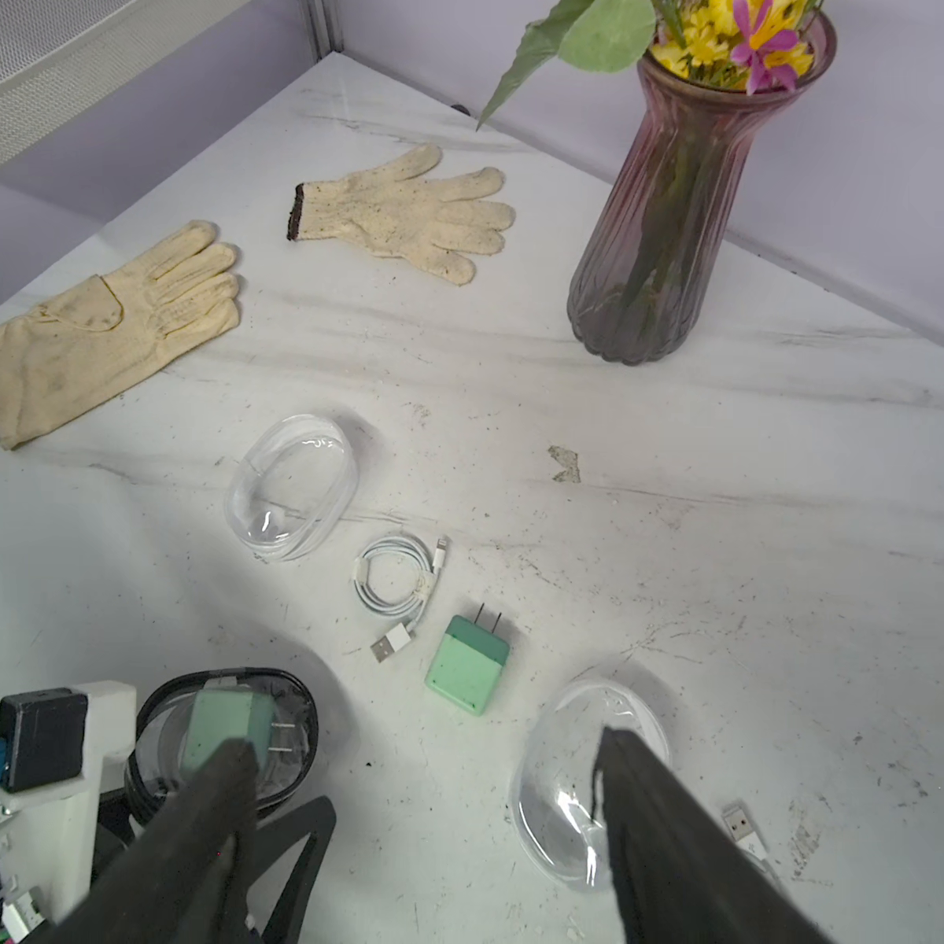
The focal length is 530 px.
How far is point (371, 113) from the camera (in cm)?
61.2
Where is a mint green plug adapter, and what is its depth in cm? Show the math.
Pixel: (468, 662)
Edge pixels: (437, 650), (499, 679)
Size in the image = sqrt((499 - 437)^2 + (679 - 650)^2) = 68 px
Real size: about 4.2 cm
Distance from the camera = focal length * real size / size in the image = 530 * 4.2 / 68 = 32.7 cm
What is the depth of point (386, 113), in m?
0.610
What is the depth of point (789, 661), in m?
0.345
